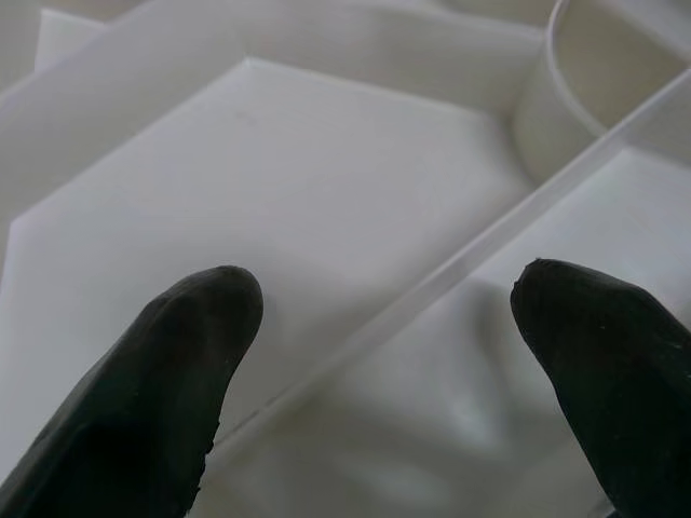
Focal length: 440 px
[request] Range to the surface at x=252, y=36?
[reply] 16 centimeters
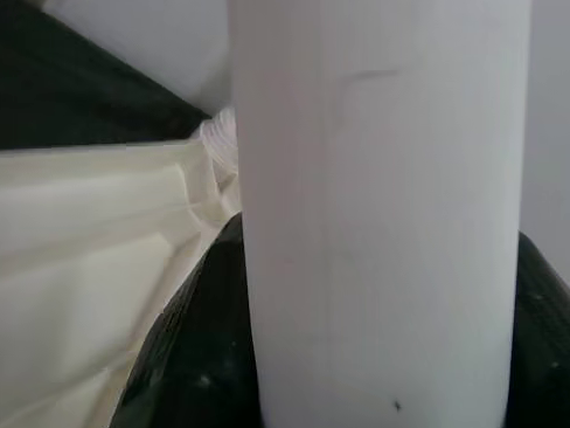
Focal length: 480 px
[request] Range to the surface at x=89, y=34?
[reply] 38 centimeters
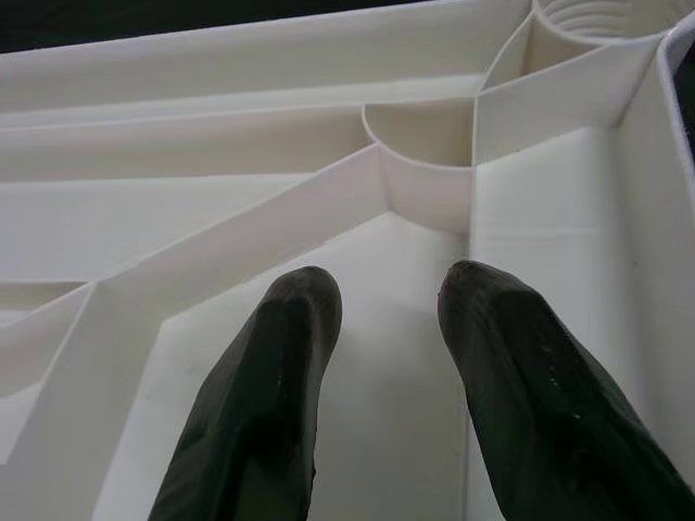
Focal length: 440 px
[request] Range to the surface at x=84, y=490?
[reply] 13 centimeters
